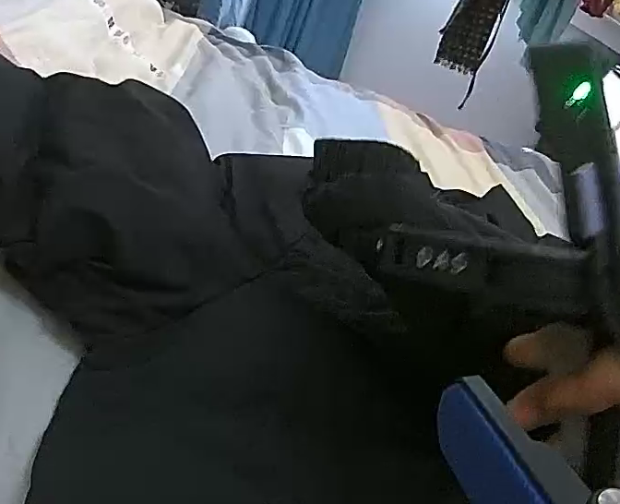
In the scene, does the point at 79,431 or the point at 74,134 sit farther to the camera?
the point at 74,134

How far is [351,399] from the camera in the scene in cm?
27.8

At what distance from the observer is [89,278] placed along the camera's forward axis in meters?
0.261

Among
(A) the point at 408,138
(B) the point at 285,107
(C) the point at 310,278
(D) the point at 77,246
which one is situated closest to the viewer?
(D) the point at 77,246

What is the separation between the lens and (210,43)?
810mm

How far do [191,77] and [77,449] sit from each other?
54.0 cm

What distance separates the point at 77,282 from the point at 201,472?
0.113 metres

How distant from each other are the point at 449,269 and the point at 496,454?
108 mm

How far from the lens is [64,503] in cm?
17.7

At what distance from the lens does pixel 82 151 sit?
0.897ft

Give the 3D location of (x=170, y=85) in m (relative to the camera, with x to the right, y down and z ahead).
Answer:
(-0.155, -0.189, 0.611)

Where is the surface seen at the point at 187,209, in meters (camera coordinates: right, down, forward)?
(-0.066, -0.023, 0.302)

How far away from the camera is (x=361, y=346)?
0.312 meters

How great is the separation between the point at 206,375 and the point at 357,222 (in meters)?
0.102

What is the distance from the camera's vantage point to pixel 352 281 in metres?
0.365

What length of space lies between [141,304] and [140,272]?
16 mm

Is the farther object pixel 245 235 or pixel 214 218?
pixel 245 235

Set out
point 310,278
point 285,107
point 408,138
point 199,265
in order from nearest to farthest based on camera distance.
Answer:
1. point 199,265
2. point 310,278
3. point 285,107
4. point 408,138

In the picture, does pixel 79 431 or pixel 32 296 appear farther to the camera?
pixel 32 296

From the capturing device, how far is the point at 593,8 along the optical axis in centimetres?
194.0

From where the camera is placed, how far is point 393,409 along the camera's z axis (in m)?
0.282

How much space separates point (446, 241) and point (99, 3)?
23.43 inches

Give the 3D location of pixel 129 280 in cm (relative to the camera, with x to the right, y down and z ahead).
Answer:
(-8.7, 1.4, 26.6)
